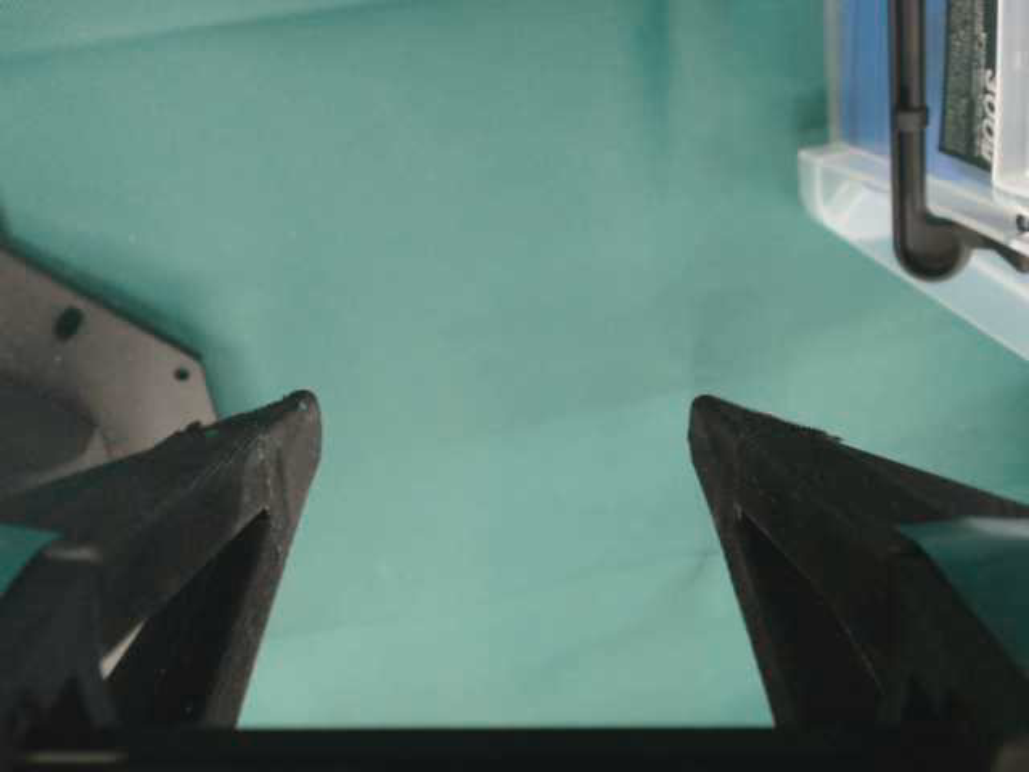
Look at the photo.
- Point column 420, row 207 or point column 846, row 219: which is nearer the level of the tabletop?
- It's point column 420, row 207.
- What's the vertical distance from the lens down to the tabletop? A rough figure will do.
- It's 366 millimetres up.
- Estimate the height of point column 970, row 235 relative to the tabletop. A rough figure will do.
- It's 117 millimetres up.
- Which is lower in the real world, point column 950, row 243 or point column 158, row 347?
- Point column 158, row 347 is lower.
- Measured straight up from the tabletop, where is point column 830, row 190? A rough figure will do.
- Its height is 23 millimetres.
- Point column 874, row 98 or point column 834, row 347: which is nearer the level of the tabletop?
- It's point column 834, row 347.
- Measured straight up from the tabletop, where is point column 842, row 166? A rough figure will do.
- Its height is 32 millimetres.
